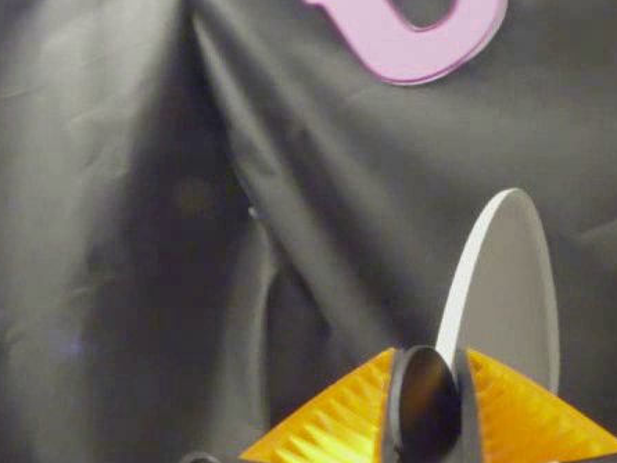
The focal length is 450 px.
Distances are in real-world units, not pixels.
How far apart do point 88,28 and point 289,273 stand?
70.1 centimetres

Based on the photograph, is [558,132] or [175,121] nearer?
[558,132]

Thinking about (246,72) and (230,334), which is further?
(246,72)

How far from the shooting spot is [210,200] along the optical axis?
0.69 meters

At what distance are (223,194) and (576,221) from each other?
1.715ft

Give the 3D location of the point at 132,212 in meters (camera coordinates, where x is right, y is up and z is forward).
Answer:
(-0.252, 0.018, 0.599)

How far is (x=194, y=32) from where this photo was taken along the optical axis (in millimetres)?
793

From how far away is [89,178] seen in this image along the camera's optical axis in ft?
1.98

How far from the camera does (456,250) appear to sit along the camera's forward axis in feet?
2.00

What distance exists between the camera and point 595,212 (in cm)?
49.1

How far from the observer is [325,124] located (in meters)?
0.69

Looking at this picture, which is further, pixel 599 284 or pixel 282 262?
pixel 282 262

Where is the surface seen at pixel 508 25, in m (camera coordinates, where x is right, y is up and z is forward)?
(0.258, 0.315, 0.494)

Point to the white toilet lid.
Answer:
(505, 294)

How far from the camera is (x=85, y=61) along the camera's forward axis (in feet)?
2.38

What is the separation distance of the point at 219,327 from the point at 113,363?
163mm

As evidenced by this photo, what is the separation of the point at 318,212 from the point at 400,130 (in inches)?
7.51

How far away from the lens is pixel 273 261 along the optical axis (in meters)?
0.68
